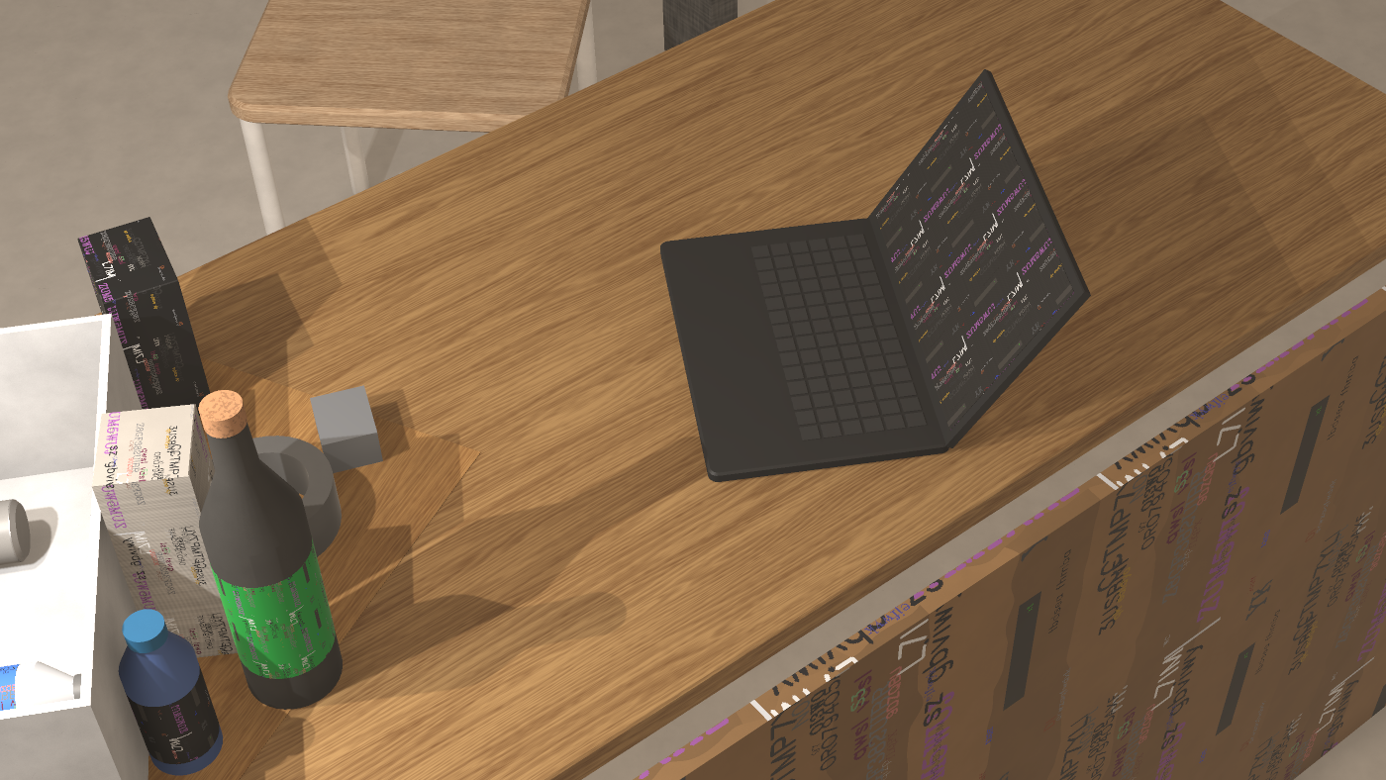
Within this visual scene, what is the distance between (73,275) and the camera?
115.59 inches

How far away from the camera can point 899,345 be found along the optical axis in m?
1.760

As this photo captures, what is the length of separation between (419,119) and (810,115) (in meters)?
0.634

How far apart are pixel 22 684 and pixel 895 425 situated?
2.463ft

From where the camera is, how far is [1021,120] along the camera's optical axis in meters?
2.017

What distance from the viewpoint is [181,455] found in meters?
1.407

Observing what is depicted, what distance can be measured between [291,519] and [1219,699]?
99.8cm

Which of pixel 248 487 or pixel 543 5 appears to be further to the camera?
pixel 543 5

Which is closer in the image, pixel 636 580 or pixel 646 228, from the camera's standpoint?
pixel 636 580

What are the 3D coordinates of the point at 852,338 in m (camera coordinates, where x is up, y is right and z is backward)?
(0.048, 0.147, -1.769)

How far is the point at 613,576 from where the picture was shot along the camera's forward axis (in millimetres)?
1591

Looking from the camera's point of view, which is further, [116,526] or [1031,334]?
[1031,334]

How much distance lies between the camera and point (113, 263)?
164.2cm

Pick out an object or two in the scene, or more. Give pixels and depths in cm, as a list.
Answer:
- block [346, 429]: 166.6 cm

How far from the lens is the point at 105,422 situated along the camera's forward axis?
4.702 ft

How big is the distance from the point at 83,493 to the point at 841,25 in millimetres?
982

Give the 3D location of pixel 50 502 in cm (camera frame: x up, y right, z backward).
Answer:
(-9.7, -55.5, -165.9)

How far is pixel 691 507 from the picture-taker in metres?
1.643
